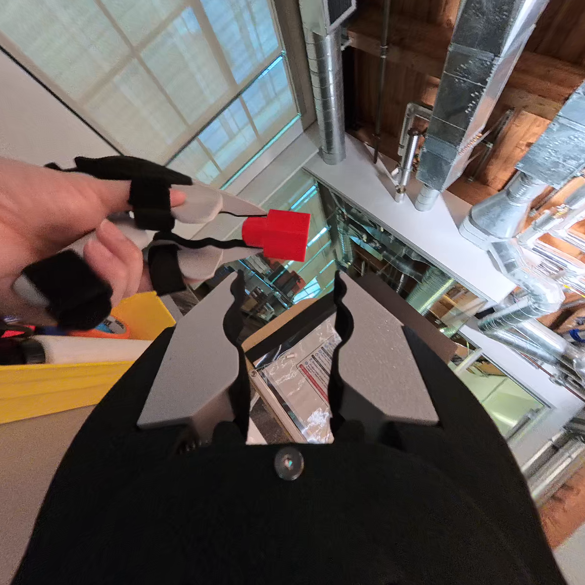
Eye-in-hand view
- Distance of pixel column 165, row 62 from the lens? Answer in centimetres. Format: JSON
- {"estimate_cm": 215.8}
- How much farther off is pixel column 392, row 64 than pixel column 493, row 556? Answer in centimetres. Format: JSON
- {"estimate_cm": 254.3}
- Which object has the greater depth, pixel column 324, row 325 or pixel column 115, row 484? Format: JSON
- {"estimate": "pixel column 324, row 325"}
